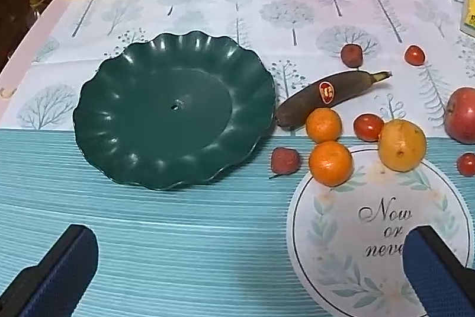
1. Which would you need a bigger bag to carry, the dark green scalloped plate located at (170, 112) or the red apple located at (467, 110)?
the dark green scalloped plate
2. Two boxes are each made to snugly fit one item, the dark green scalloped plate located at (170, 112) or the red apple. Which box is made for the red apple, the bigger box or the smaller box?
the smaller box
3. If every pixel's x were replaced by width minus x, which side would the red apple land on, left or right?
left
